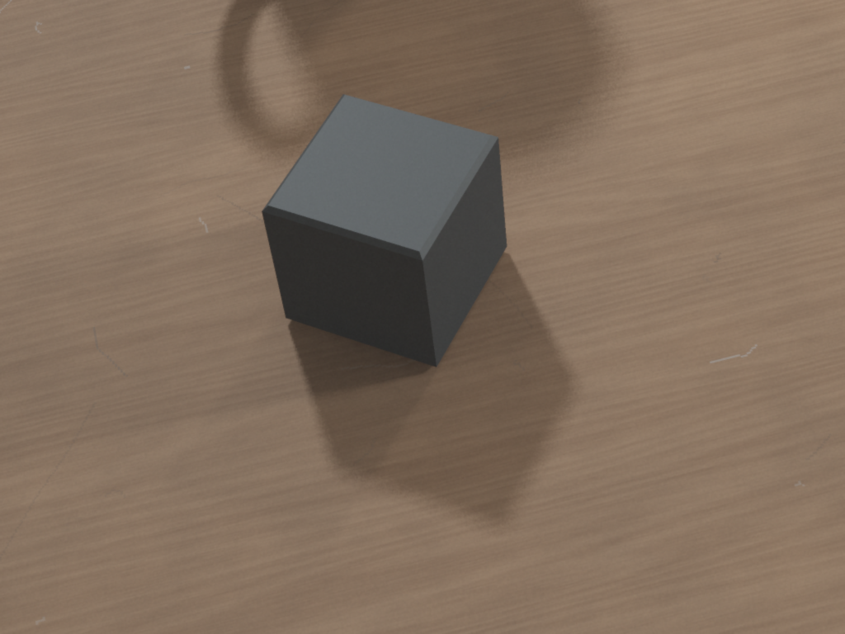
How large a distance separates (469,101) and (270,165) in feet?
0.217

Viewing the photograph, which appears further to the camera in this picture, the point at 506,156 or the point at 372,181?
the point at 506,156

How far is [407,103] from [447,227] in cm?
10.4

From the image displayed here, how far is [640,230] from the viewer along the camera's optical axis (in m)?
0.547

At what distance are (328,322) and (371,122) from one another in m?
0.057

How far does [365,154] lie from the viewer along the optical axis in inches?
20.02

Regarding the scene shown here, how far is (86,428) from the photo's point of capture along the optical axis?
51.8cm

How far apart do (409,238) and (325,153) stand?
0.133ft

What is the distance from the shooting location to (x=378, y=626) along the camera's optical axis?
47.0 cm

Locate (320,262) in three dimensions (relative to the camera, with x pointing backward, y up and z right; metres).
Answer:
(-0.506, 0.015, -0.028)

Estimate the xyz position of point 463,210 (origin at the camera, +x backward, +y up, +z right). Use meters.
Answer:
(-0.502, 0.029, 0.011)

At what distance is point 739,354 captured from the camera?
51.5 centimetres

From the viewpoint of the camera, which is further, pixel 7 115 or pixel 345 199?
pixel 7 115

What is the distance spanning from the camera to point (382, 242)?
1.602 ft

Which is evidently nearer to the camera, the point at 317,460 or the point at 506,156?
the point at 317,460

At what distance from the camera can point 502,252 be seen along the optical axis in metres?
0.543

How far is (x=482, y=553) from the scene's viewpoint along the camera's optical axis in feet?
1.579

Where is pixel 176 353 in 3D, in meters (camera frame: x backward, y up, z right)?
(-0.532, -0.010, -0.070)

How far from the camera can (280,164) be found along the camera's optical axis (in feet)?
1.891

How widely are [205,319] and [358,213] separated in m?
0.070

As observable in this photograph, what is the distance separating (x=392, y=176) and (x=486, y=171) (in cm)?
2.6
